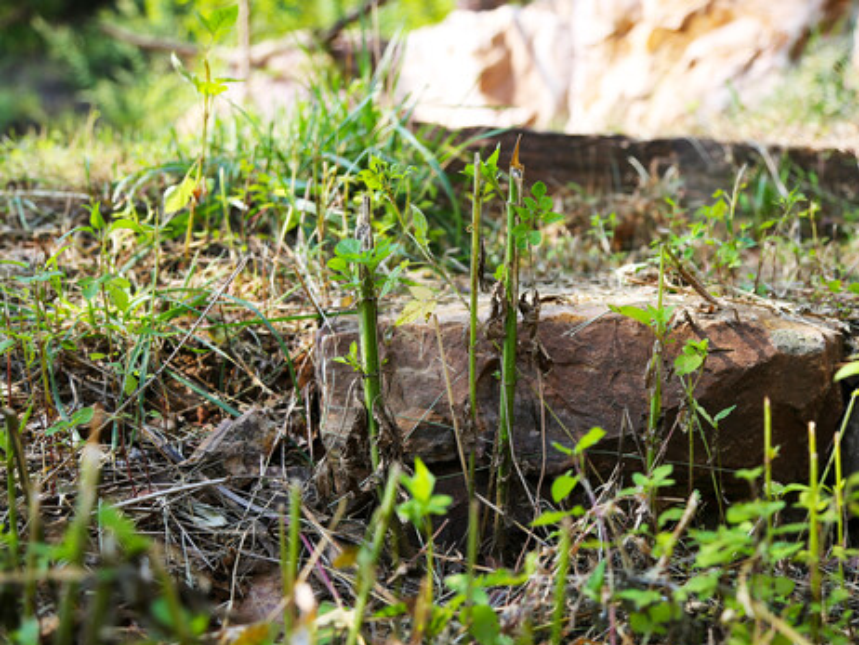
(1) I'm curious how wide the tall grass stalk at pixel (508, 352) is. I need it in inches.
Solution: 0.3 in
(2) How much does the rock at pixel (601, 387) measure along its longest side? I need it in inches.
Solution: 17.0 in
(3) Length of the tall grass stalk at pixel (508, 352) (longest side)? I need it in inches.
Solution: 11.7 in
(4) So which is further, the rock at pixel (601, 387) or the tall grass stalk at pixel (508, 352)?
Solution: the rock
